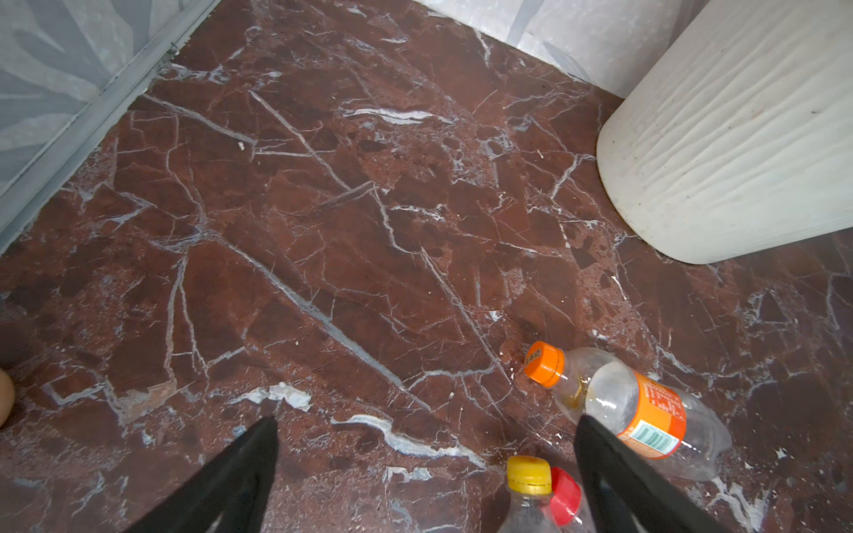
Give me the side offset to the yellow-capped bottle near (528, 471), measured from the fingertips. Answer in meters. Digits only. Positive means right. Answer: +0.073
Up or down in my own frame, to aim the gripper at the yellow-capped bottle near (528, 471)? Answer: down
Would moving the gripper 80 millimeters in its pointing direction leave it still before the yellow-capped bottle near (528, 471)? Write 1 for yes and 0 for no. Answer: 0
